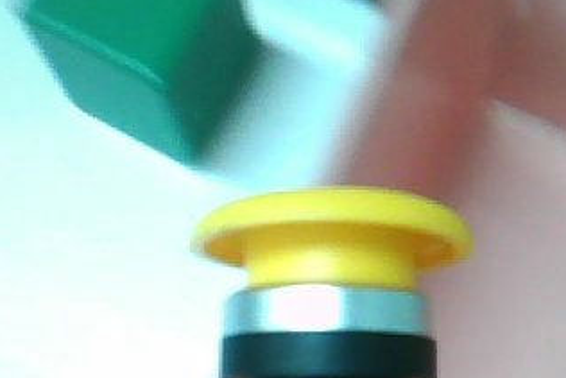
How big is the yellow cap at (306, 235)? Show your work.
Actual size ≈ 3.5 cm
Edges: (196, 233), (470, 240)
Size in pixels = √((470 − 196)² + (240 − 233)²) = 274 px
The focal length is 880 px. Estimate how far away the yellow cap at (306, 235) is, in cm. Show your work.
Depth = focal length × actual size ÷ size in pixels = 880 × 3.5 ÷ 274 = 11.2 cm
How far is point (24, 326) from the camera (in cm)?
28.8
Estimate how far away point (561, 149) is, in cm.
29.7
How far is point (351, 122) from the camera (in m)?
0.191
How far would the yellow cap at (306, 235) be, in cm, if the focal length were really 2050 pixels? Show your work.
Depth = focal length × actual size ÷ size in pixels = 2050 × 3.5 ÷ 274 = 26.2 cm
